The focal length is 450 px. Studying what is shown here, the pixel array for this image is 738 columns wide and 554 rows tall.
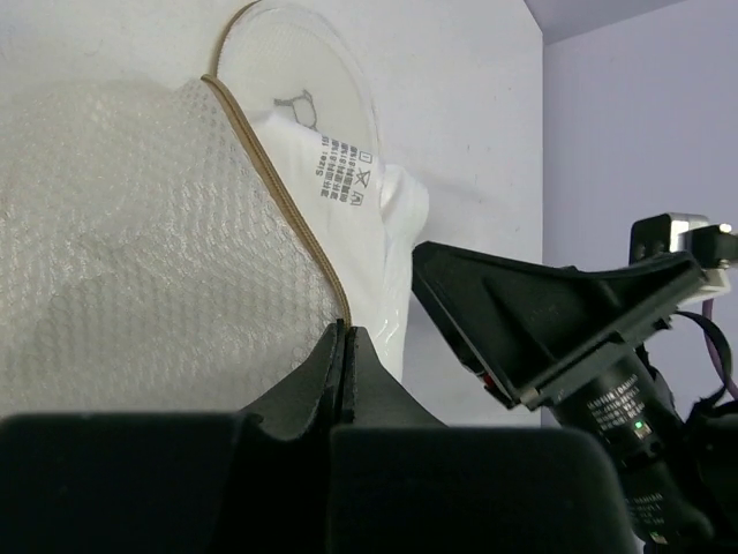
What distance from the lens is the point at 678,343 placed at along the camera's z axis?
66.6 centimetres

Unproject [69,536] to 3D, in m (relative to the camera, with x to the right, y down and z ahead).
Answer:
(-0.019, 0.016, 0.028)

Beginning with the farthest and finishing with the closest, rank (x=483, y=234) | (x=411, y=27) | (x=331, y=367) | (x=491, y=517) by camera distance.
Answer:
(x=483, y=234) → (x=411, y=27) → (x=331, y=367) → (x=491, y=517)

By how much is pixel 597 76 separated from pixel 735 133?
227mm

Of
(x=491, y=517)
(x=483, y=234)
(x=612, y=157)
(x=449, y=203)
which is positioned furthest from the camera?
(x=612, y=157)

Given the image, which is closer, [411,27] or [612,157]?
[411,27]

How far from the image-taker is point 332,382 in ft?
0.310

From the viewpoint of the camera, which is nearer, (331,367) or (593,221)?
(331,367)

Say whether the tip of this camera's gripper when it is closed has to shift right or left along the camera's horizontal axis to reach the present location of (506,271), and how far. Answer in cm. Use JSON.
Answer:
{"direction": "right", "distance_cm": 7.1}

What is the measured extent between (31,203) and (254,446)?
7.65 inches

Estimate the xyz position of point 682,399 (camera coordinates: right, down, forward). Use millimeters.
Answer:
(465, 177, 658)

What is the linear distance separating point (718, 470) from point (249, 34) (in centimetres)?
33.9

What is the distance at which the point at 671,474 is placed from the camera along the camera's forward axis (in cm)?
22.1

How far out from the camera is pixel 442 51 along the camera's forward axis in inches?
18.63

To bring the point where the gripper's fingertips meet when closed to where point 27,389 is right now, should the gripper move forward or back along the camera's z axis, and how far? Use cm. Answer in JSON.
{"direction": "forward", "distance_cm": 2.7}

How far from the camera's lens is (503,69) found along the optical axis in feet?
2.019

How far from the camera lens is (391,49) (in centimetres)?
39.7

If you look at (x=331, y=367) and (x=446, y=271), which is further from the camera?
(x=446, y=271)

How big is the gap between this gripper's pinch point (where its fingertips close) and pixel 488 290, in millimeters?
88

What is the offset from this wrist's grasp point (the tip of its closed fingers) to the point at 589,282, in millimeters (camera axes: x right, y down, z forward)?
(106, -17, 52)

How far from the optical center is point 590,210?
2.478ft

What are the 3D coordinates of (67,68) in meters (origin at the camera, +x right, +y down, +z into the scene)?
(-0.131, -0.092, 0.195)

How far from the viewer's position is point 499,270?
8.27 inches

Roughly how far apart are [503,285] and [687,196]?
0.640m

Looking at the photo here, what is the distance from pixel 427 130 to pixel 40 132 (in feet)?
1.098

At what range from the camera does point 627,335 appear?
0.632ft

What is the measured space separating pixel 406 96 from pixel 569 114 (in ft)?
1.659
